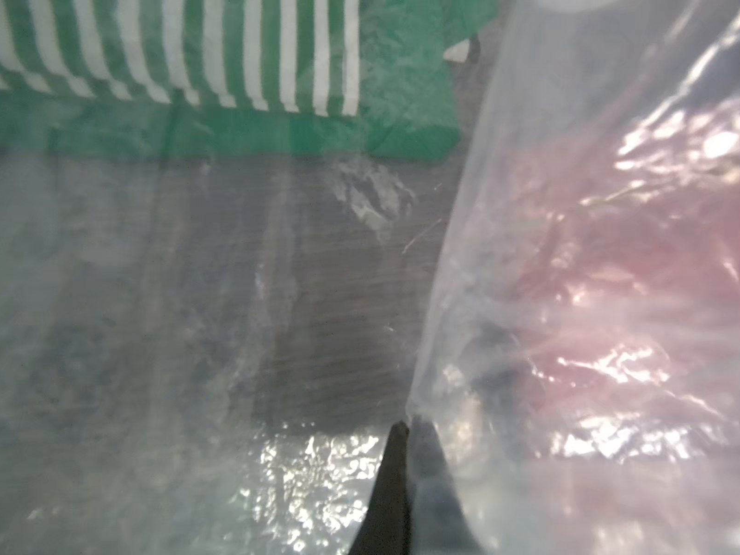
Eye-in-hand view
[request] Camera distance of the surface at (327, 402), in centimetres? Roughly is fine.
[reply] Close to 12 cm.
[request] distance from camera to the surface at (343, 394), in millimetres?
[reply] Somewhere near 124 mm.
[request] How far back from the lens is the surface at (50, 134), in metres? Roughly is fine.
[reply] The depth is 0.11 m.
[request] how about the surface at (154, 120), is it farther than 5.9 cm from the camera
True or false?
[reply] True
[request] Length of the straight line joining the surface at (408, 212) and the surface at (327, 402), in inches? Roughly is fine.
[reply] Roughly 3 in.
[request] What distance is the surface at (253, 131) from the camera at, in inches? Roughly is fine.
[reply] I'd estimate 4 in.
